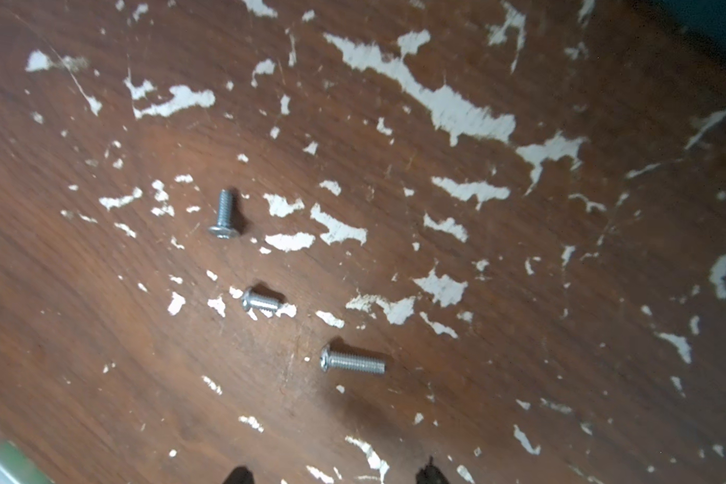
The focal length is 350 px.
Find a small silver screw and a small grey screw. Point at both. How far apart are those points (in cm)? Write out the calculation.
Small silver screw: pixel (254, 299), depth ≈ 13.0 cm
Small grey screw: pixel (331, 360), depth ≈ 12.6 cm
Gap across the image ≈ 3.5 cm
Depth gap = 13.0 − 12.6 = 0.4 cm
Straight-line distance = √(gap across the image² + depth gap²) = √(3.5² + 0.4²) = 3.5 cm
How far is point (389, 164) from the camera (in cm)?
12.0
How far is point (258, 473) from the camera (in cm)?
14.4
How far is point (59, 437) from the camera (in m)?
0.164
